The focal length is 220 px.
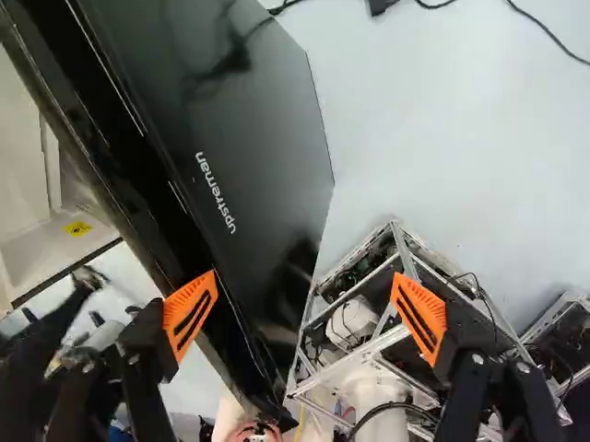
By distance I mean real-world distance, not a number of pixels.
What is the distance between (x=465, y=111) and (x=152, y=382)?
0.981 m

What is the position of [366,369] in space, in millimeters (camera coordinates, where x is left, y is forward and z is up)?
(-158, 549, -350)

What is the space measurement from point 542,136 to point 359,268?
777 mm

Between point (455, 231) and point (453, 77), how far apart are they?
0.560 m

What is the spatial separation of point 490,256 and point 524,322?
44.8 centimetres

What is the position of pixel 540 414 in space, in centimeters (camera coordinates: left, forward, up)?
(-9.1, 7.9, -7.1)

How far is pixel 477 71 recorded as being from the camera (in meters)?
0.665

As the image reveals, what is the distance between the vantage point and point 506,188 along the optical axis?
80.0 centimetres

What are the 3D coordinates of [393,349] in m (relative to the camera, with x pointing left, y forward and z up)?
(-0.224, 0.548, -0.299)

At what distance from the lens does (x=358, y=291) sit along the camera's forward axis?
75.8 cm

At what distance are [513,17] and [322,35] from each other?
550 mm

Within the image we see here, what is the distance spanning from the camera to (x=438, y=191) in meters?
0.850

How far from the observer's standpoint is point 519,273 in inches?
36.95

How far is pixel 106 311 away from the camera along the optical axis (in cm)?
171.5

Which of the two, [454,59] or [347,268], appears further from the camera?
[347,268]

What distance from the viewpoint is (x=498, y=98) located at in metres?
0.686

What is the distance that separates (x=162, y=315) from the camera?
4.96 inches

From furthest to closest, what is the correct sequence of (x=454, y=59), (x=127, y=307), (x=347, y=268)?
(x=127, y=307), (x=347, y=268), (x=454, y=59)

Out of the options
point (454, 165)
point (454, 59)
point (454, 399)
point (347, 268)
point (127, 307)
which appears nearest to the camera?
point (454, 399)

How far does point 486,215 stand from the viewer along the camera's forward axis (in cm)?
85.8

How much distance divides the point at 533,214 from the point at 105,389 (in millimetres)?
1217

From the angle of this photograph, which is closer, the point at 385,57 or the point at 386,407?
the point at 386,407
